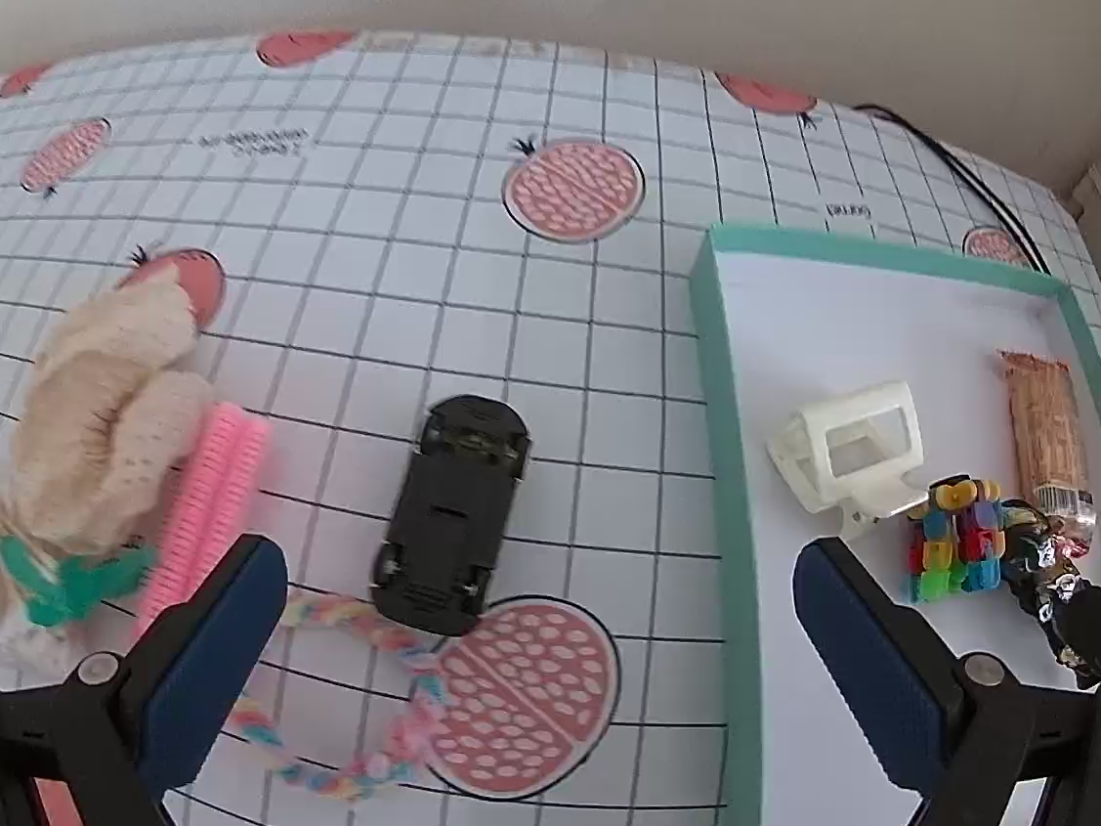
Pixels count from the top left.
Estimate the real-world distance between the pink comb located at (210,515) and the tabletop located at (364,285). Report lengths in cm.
11.2 cm
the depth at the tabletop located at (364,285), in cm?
23.6 cm
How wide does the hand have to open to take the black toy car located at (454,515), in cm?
3.3 cm
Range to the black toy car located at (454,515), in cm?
17.2 cm
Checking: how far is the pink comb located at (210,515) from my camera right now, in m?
0.165 m
